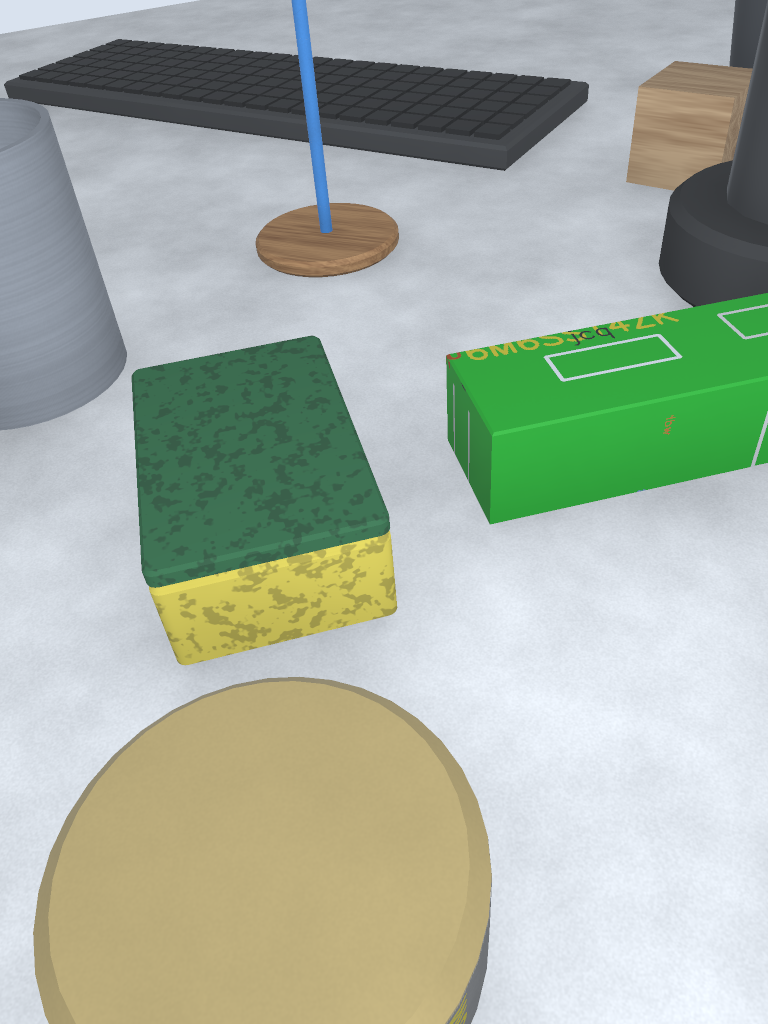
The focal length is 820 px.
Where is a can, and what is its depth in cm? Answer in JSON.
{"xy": [270, 870], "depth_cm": 14.9}
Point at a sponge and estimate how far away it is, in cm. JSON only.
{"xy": [256, 501], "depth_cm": 21.8}
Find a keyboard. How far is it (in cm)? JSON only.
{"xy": [346, 97], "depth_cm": 54.4}
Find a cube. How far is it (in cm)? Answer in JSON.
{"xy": [686, 122], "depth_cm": 41.6}
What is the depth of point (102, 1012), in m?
0.134
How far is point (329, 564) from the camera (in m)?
0.214
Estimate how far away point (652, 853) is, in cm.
18.1
